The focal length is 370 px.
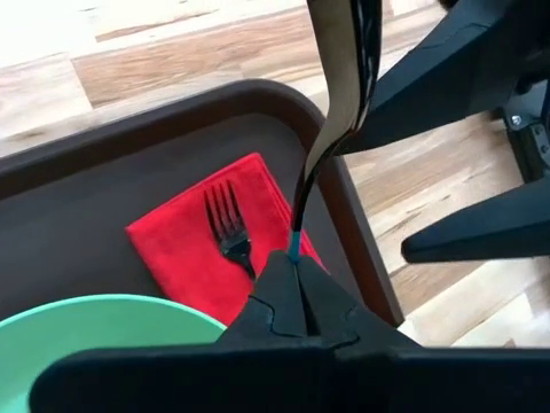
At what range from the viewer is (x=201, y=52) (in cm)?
29.0

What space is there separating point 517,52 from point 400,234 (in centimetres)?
24.5

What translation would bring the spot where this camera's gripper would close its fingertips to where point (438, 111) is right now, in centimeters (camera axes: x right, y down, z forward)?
(4.6, -5.1, 1.3)

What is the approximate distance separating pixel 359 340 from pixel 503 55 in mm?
107

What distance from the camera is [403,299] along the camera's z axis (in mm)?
346

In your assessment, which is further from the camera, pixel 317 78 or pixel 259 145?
pixel 317 78

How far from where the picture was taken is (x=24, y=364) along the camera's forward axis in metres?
0.224

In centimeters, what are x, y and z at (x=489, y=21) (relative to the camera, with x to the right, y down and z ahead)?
(6.0, -5.2, 10.5)

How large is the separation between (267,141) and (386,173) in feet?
0.391

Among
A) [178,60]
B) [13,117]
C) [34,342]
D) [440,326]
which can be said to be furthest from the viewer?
[440,326]

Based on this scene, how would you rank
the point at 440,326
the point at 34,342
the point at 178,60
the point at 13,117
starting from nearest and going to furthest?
the point at 34,342
the point at 13,117
the point at 178,60
the point at 440,326

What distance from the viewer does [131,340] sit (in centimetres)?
25.0

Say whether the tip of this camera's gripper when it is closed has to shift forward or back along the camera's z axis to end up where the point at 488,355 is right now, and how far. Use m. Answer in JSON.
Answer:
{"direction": "back", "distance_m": 0.074}

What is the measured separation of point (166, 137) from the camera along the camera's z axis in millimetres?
272

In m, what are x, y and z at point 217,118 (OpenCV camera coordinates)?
(-0.045, -0.067, 0.285)

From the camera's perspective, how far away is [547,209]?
84 millimetres

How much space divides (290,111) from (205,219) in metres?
0.110

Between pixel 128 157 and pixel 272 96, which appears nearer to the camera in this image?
pixel 128 157

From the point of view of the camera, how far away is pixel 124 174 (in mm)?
263

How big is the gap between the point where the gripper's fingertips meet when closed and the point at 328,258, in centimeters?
21.4

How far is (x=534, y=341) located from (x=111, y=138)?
0.465 m

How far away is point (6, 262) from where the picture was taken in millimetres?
236

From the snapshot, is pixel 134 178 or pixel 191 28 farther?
pixel 191 28

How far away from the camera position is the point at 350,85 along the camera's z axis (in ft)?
0.236

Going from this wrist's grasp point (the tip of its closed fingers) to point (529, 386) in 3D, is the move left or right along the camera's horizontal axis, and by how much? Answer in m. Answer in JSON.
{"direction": "right", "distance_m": 0.017}

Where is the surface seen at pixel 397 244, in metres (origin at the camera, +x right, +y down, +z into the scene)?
(0.113, 0.036, 0.346)

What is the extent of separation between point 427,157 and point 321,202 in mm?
125
